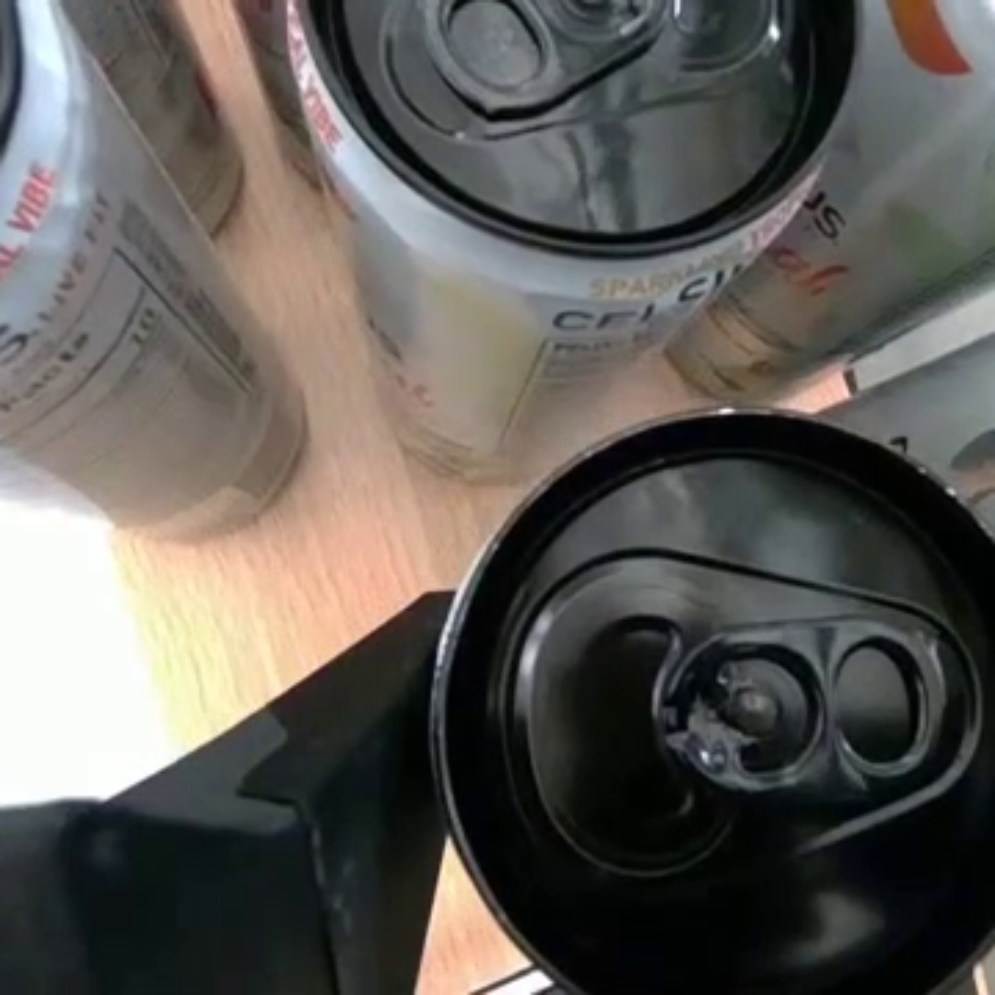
1. The canned beverage seen at [744, 703] closer than 2 inches to the fingertips?
yes
